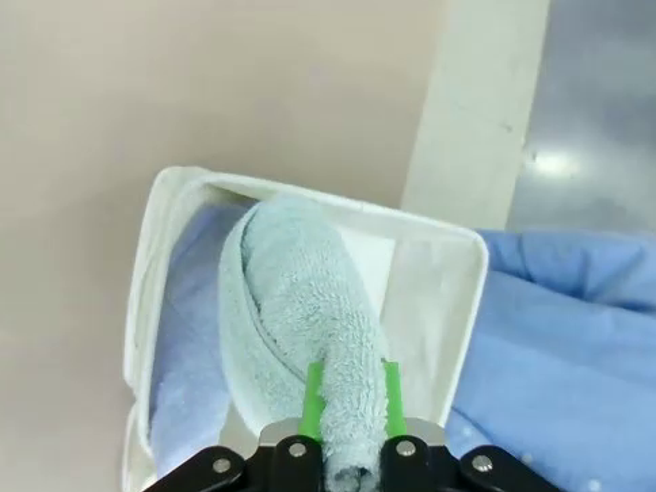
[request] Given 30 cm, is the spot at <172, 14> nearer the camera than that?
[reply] No
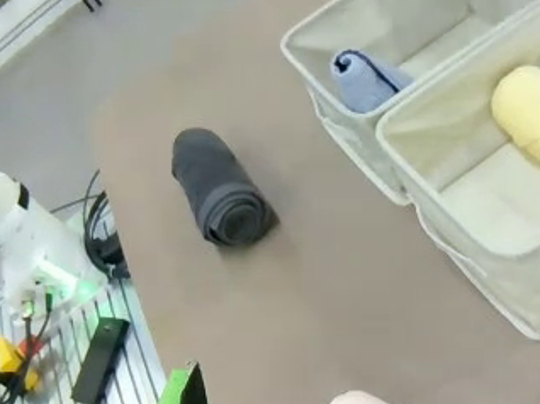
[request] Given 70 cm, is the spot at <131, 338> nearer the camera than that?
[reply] No
